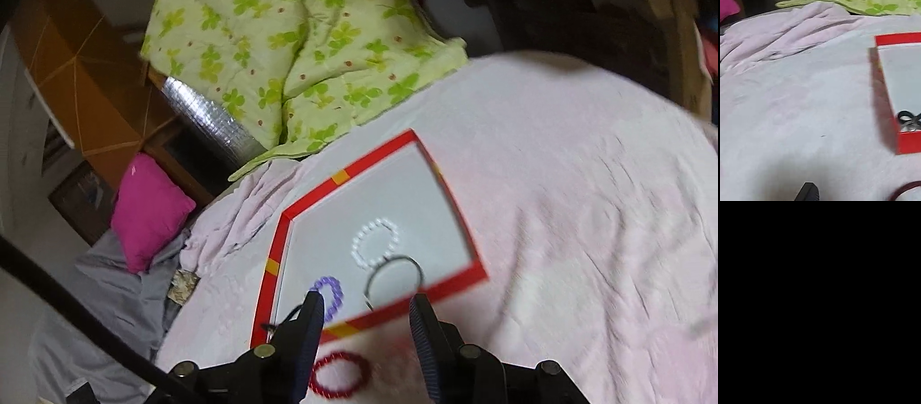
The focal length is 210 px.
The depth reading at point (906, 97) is 26.2 centimetres.
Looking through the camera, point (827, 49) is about 48.0 centimetres away.
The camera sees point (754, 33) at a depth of 57.2 centimetres.
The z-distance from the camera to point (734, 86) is 44.8 centimetres.
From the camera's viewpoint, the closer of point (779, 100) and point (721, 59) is point (779, 100).
